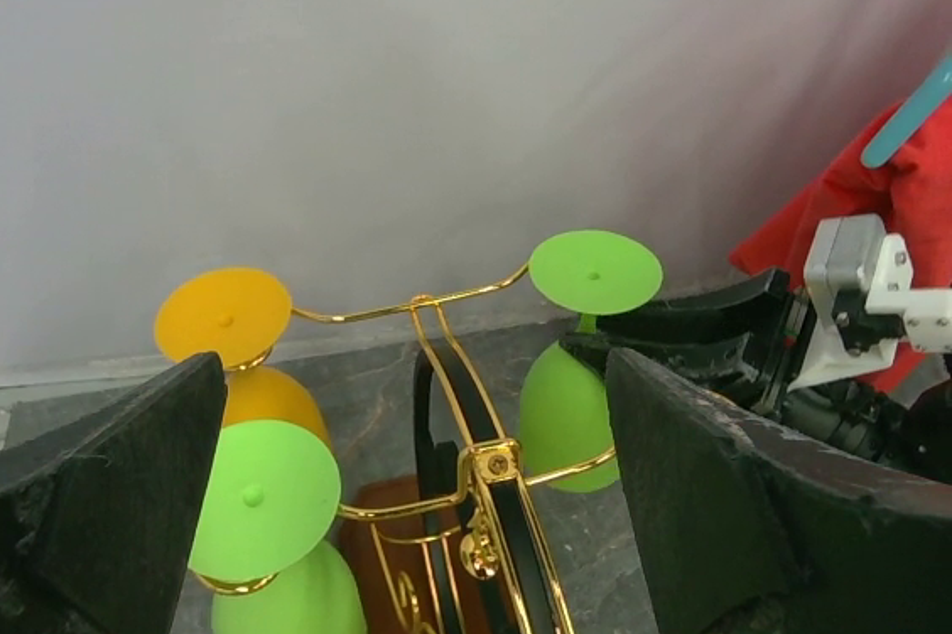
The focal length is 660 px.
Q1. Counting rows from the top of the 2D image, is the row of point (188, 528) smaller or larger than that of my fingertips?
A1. larger

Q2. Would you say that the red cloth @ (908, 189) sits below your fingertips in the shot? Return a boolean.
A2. false

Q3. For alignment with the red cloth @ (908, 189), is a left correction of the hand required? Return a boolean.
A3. false

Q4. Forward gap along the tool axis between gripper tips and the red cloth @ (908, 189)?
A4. 6.0 in

